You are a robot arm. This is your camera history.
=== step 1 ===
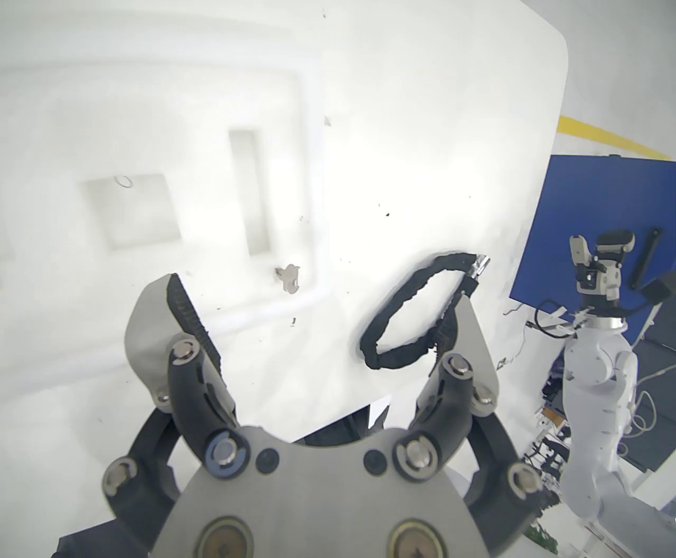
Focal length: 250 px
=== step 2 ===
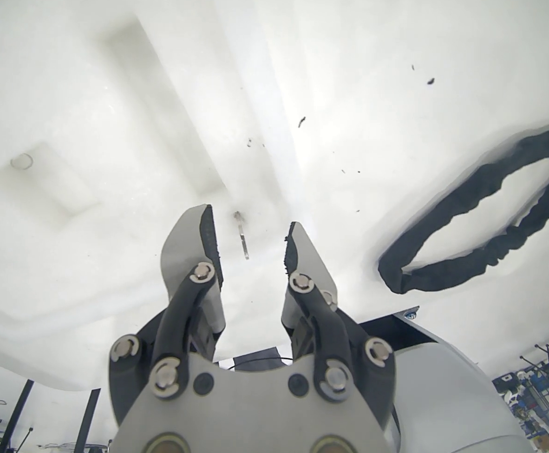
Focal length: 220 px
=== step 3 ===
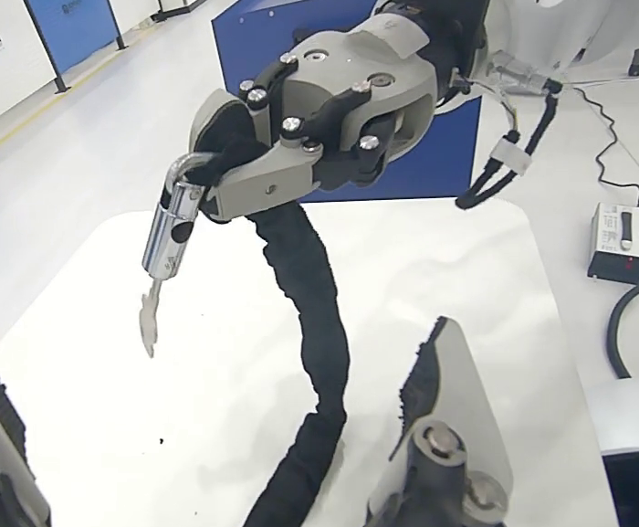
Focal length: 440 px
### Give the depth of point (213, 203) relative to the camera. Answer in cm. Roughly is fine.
19 centimetres

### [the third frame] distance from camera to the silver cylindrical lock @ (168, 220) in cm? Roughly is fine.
18 centimetres

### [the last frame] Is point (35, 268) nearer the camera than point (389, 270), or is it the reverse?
point (389, 270)

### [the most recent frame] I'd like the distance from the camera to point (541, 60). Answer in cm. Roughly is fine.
28 centimetres

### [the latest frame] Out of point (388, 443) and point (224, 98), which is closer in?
point (224, 98)

